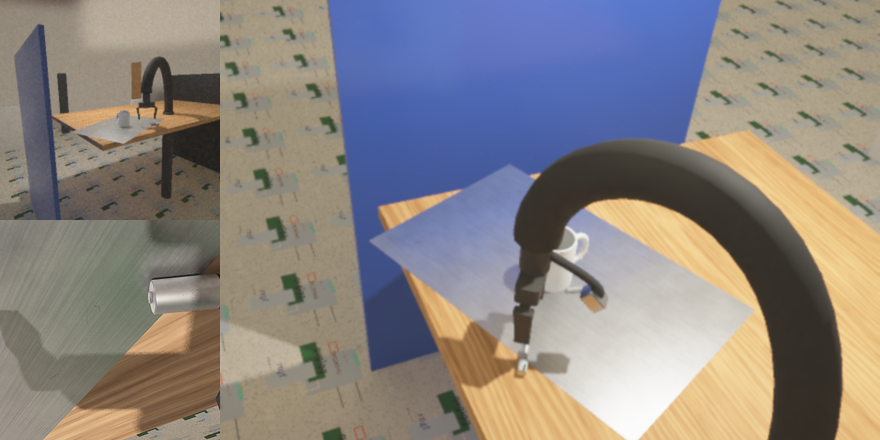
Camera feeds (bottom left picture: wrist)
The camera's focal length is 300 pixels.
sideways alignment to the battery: 4.8 cm right
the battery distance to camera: 11.6 cm
